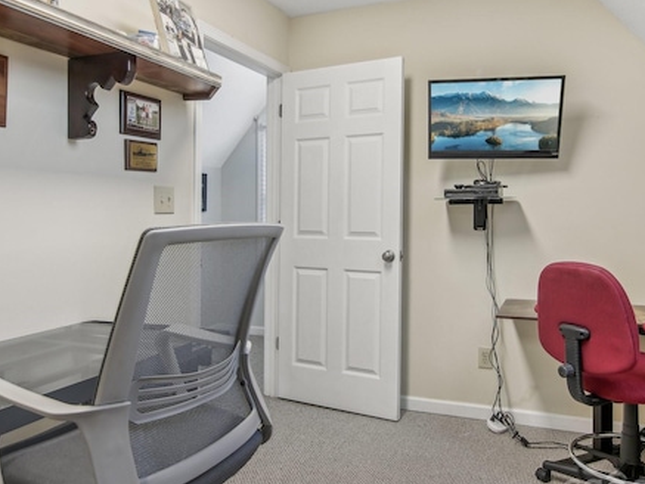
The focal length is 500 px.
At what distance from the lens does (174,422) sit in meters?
1.20

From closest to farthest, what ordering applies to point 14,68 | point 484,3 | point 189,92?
point 14,68
point 189,92
point 484,3

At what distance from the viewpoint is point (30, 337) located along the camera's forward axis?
181 cm

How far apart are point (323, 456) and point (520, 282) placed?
1.41 metres

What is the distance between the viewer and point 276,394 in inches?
131

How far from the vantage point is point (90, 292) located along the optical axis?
206 centimetres

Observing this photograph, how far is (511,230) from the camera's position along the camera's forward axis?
2823mm

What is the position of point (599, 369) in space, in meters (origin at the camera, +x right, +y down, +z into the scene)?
(1.03, 0.47, 1.84)

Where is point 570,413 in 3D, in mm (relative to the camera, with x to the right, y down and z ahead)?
(1368, 944, 2761)

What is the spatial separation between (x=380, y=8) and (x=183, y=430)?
275 centimetres

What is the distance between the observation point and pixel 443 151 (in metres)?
2.77

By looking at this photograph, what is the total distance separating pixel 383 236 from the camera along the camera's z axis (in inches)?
116

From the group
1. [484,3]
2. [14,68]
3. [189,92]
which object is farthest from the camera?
[484,3]

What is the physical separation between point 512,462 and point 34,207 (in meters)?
2.33

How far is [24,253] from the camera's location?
1812mm

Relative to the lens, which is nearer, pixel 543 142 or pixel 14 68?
pixel 14 68

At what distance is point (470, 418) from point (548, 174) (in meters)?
1.47

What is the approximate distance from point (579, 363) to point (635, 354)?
0.66 ft

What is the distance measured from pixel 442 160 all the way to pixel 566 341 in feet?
4.44

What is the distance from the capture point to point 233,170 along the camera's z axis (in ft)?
16.6

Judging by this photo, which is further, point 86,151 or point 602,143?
point 602,143

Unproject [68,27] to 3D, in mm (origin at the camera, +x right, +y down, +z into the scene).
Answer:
(-775, -660, 1561)

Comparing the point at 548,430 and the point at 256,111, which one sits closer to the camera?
the point at 548,430
